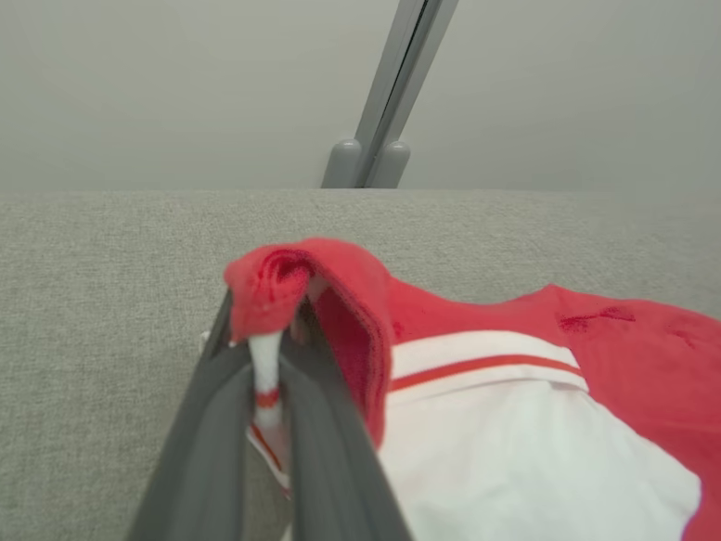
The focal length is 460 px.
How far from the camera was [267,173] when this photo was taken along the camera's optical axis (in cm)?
56.8

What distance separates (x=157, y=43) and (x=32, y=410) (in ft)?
1.305

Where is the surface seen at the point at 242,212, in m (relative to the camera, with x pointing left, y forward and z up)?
(0.067, 0.253, 0.033)

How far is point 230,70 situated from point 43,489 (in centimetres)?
43.8

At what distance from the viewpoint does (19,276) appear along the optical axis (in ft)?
0.583

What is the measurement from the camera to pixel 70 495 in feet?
0.416

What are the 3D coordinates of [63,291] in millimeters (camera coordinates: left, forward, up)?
(128, 178, -10)

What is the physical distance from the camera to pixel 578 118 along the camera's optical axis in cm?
66.8

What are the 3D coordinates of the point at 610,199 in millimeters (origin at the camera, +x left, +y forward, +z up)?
(-188, 381, 54)

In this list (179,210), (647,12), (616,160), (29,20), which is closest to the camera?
(179,210)

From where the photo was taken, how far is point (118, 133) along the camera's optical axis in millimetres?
465

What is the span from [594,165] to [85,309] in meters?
0.759

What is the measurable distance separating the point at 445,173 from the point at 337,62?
0.808 ft

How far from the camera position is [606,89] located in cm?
64.3

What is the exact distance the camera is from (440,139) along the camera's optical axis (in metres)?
0.623

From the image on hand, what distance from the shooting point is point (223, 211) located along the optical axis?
0.820 feet

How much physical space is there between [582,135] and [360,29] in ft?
1.255

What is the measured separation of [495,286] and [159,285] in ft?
0.567

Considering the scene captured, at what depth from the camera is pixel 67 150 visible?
1.504 ft

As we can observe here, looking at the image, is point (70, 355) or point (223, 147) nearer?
point (70, 355)

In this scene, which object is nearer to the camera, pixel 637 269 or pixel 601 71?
pixel 637 269

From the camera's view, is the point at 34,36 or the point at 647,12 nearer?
the point at 34,36

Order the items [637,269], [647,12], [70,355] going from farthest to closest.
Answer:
1. [647,12]
2. [637,269]
3. [70,355]
